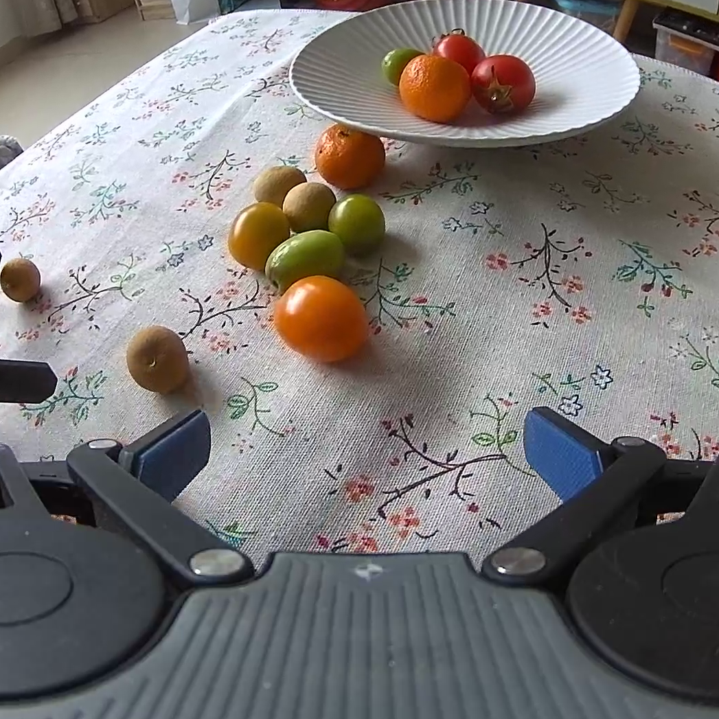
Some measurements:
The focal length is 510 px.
(1) Does nudging the orange tomato @ column 319, row 315 on its right side, as the camera sees it, move it closer or farther, relative to the orange fruit @ column 433, row 86?
A) farther B) closer
Solution: A
(2) If the photo is revealed on screen with a downward wipe, which of the orange fruit @ column 433, row 86 or the orange tomato @ column 319, row 315 shows up first?
A) the orange tomato B) the orange fruit
Solution: B
(3) To push the orange fruit @ column 433, row 86 toward the orange tomato @ column 319, row 315, which side of the orange fruit @ column 433, row 86 does my hand go on, left or right, from the camera's view?
A) left B) right
Solution: B
